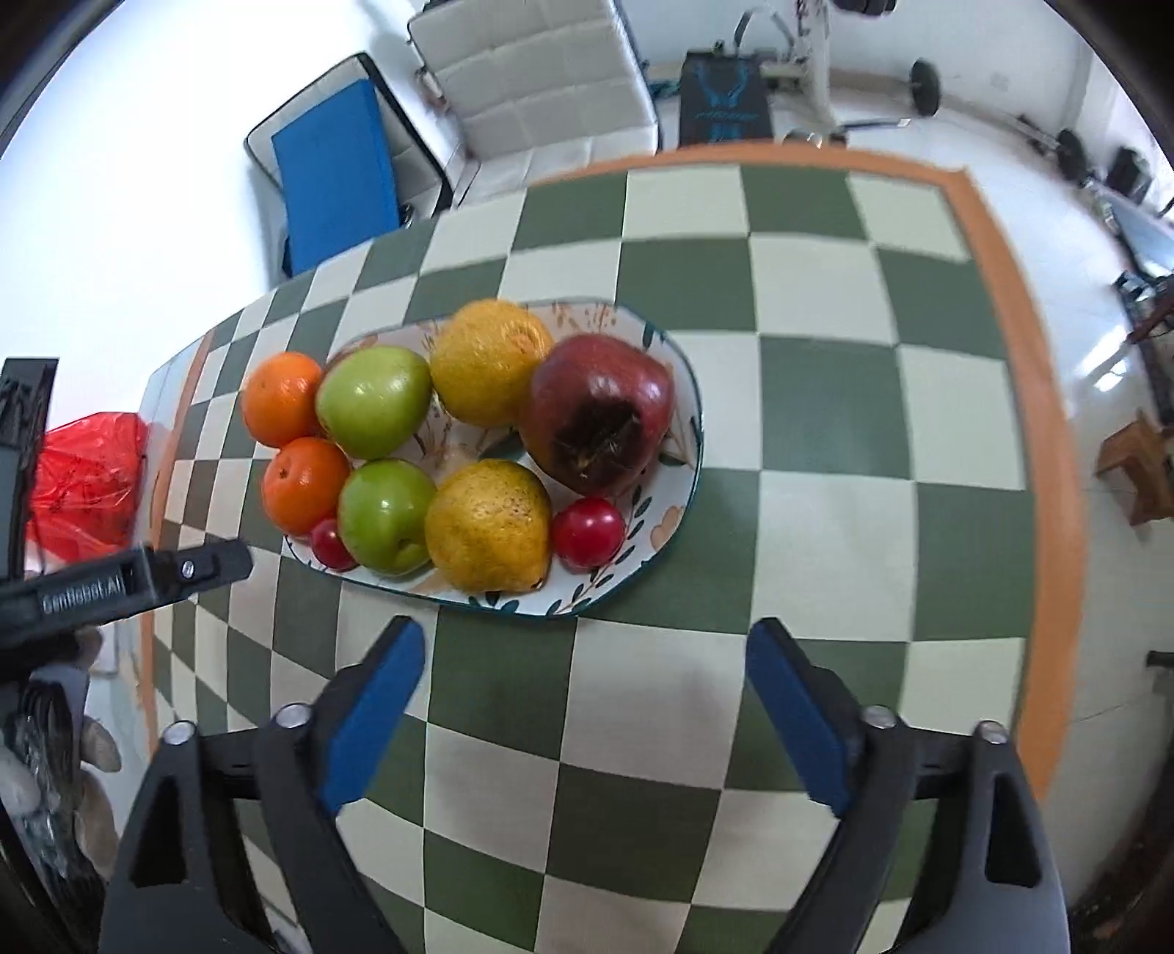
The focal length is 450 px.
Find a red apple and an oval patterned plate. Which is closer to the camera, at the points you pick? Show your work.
Red apple: at (596, 415), depth ≈ 15.6 cm
Oval patterned plate: at (654, 508), depth ≈ 19.5 cm
Depths: 15.6 < 19.5
Closer: red apple
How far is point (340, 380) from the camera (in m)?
0.185
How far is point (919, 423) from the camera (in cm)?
18.0
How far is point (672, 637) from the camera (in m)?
0.197
